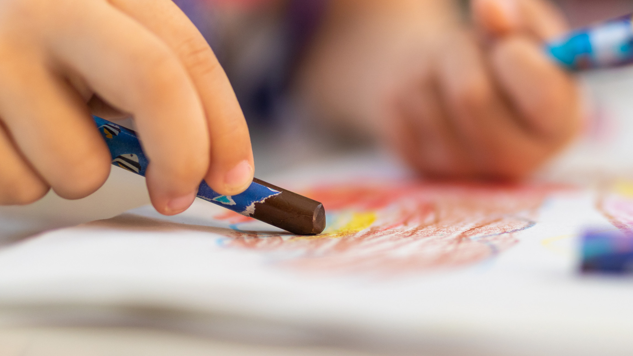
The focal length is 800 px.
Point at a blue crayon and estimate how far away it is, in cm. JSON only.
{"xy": [241, 203], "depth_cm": 20.2}
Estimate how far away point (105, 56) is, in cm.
18.2
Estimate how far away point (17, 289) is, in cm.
16.9
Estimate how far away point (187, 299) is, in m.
0.163
